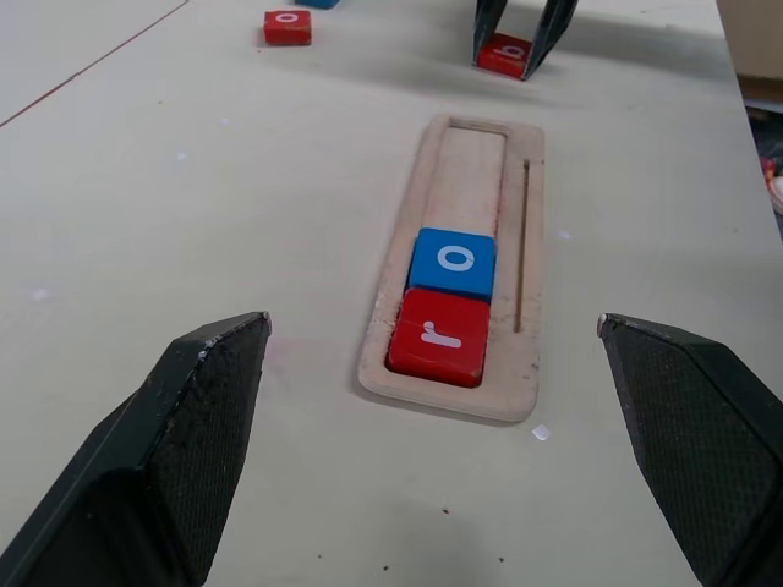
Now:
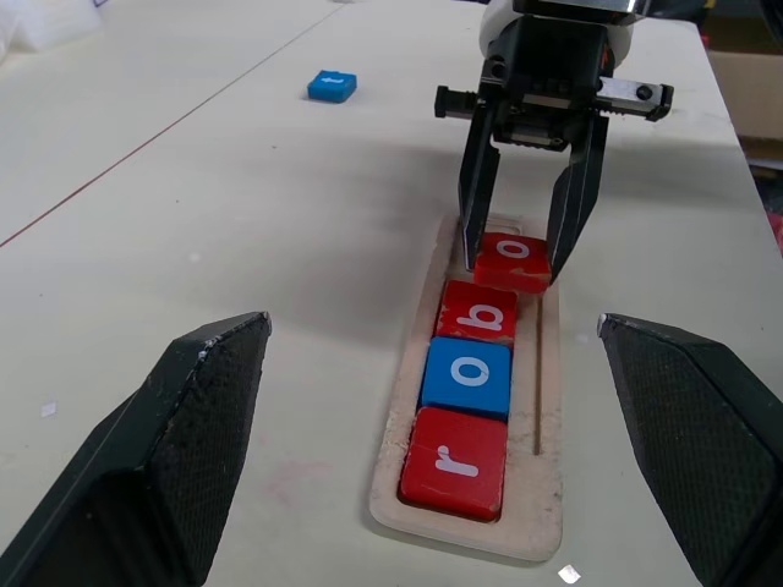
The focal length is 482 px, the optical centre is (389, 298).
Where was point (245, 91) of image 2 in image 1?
out of view
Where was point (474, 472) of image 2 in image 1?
[457, 344]
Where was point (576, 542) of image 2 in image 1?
[550, 405]
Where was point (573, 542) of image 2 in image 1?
[547, 405]
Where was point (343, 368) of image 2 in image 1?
[332, 256]
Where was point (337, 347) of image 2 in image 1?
[326, 238]
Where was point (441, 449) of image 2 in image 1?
[426, 324]
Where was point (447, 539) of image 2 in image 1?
[431, 402]
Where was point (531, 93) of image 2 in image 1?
out of view
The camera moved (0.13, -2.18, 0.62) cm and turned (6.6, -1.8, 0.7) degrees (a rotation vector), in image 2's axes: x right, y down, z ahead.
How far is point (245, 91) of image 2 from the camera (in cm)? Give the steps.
Same point in image 1: out of view, so can't triangulate
Depth by eye ≈ 37.1 cm
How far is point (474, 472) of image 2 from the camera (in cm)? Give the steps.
Same point in image 1: (457, 344)
Lens distortion: small
Without the rotation = (457, 344) rotated by (-6.6, 1.8, -0.7) degrees = (475, 400)
Shift in y = 400 - 472 = -72 px
Pixels from centre = 400 - 298 = 102 px
Depth = (focal length × move down - pixels from centre × move ahead) / shift = (482 × (-2.18) - 102 × 0.62) / (-72) = (-1050.76 - 63.24) / (-72) = -1114 / (-72) = 15.5 cm
